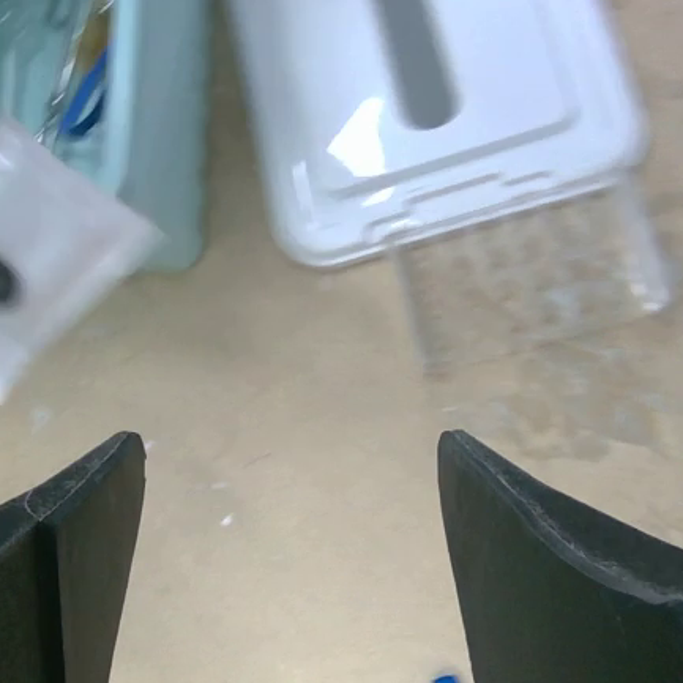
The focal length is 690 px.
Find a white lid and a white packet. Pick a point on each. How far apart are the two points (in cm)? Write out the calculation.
White lid: at (481, 62), depth ~ 40.0 cm
White packet: at (73, 242), depth ~ 21.7 cm
Gap across the image ~ 22.8 cm
Depth gap = 40.0 - 21.7 = 18.3 cm
Distance = sqrt(gap across the image**2 + depth gap**2) = sqrt(22.8**2 + 18.3**2) = 29.2 cm
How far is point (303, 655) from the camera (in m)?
0.396
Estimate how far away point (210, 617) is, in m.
0.414
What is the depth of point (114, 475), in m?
0.123
